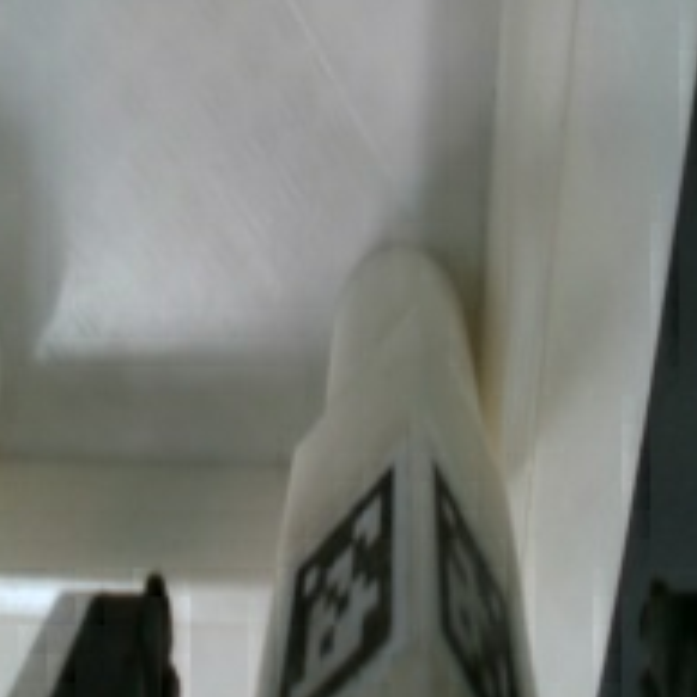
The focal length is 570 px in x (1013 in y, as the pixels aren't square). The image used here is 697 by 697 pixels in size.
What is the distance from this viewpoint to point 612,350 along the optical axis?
0.103 m

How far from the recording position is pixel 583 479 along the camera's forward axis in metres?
0.112

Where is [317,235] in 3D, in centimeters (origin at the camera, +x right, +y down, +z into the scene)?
(-0.7, -1.5, 13.1)

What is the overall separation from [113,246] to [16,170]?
2.3 cm

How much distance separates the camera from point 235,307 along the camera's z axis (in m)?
0.137

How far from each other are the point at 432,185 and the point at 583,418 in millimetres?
42

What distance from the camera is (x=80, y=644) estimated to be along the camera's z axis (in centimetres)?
7.6

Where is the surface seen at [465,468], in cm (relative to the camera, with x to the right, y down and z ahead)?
(1.9, 1.1, 9.2)

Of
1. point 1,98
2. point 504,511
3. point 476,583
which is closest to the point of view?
point 476,583

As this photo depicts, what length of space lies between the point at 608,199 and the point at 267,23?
0.070 meters

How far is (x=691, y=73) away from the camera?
0.291 feet

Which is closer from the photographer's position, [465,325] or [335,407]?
[335,407]

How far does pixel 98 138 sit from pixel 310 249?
4.9cm

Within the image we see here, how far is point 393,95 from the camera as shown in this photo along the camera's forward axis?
121 millimetres

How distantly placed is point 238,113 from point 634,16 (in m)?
0.078

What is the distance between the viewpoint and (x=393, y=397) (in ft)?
0.302

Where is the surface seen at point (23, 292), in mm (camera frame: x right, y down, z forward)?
(-79, -8, 141)

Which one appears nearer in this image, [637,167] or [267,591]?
[637,167]

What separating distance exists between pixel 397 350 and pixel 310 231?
4.0cm

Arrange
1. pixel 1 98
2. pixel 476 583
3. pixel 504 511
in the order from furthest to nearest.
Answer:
pixel 1 98, pixel 504 511, pixel 476 583

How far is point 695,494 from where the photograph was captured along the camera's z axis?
0.145 metres

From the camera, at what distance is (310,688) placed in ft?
0.238

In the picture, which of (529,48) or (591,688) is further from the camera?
(591,688)
